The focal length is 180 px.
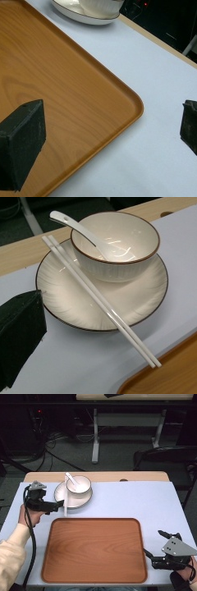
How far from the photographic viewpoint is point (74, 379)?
198 millimetres

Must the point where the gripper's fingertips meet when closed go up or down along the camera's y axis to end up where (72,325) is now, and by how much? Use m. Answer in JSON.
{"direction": "down", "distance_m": 0.031}

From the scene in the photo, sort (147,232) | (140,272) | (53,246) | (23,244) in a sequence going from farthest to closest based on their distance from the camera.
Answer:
(23,244) > (53,246) > (147,232) > (140,272)

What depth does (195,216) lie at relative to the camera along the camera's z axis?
371 millimetres

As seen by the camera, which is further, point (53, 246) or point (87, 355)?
point (53, 246)

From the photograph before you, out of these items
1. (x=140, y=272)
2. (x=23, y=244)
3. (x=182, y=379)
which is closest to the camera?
(x=182, y=379)

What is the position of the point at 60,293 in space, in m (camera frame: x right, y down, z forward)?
(-0.052, -0.003, 0.258)

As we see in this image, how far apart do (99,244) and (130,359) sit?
15.6cm

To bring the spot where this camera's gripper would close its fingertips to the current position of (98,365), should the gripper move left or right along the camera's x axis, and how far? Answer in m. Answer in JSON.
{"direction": "left", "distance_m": 0.022}

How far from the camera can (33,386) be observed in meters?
0.198

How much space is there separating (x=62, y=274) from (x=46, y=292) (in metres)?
0.045

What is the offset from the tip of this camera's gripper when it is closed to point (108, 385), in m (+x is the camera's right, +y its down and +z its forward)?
(-0.012, 0.096, 0.083)

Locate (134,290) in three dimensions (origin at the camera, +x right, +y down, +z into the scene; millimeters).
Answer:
(52, -8, 255)

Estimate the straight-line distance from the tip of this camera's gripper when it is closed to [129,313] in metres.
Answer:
0.127

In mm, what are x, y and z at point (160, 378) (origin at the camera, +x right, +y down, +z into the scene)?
(68, 91, 189)

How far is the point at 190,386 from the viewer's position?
182 millimetres

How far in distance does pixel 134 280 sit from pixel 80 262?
0.085 meters

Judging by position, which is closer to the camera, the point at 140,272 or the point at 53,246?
the point at 140,272

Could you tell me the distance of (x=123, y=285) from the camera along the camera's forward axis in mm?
261

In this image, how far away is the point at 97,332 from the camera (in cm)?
22.7

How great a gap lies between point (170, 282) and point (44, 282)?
186 mm

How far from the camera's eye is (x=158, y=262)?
25.5 cm

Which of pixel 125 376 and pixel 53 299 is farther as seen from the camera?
pixel 53 299

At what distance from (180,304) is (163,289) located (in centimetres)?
4.2

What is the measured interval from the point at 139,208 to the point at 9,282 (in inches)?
13.37

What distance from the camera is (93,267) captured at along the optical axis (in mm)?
213

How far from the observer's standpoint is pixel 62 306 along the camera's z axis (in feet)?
0.793
